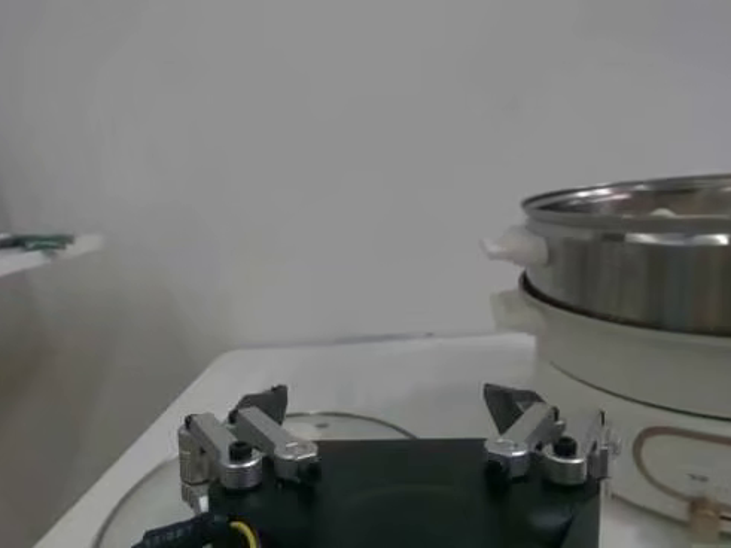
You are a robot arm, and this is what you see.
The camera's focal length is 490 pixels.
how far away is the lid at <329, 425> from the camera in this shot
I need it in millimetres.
516

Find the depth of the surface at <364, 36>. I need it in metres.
0.666

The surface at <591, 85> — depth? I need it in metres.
0.655

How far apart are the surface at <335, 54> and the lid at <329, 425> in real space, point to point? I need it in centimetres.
48.6

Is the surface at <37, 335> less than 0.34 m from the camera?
no

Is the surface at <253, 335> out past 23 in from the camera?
yes

